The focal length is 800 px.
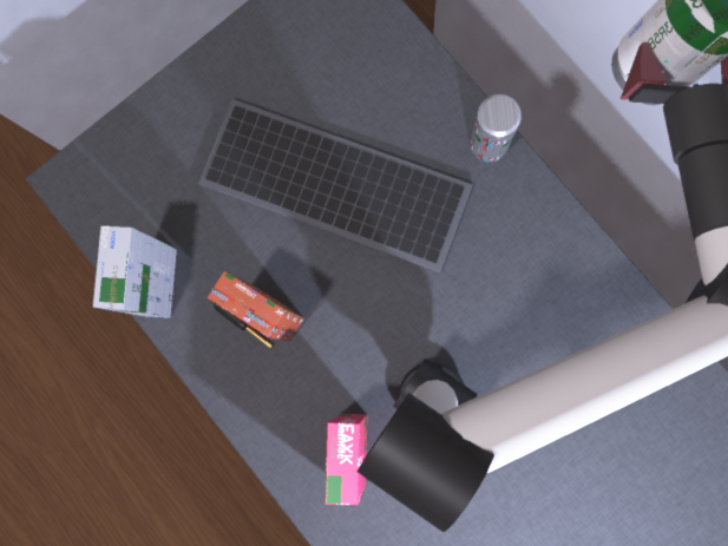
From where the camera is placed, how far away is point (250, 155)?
1112 mm

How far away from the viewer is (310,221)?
1100 millimetres

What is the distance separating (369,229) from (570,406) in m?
0.543

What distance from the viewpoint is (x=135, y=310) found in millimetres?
966

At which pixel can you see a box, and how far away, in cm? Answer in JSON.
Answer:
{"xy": [346, 459], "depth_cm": 90.7}

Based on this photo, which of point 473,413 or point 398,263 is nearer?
point 473,413

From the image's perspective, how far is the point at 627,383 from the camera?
0.609 metres

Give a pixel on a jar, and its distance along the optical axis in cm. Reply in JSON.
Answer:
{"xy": [692, 28], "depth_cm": 69.7}

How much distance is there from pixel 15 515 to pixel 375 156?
1360 millimetres

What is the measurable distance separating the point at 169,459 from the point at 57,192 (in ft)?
3.040

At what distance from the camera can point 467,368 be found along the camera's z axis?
1.079 metres

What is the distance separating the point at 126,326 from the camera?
1.926 meters

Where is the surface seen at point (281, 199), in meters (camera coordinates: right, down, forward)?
(-0.113, -0.100, 1.102)

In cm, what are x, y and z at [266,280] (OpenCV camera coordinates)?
(-13.5, 1.0, 110.8)

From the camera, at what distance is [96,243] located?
3.698 ft

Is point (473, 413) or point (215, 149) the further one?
point (215, 149)

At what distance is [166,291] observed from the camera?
108.6cm

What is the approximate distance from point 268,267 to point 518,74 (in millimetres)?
764
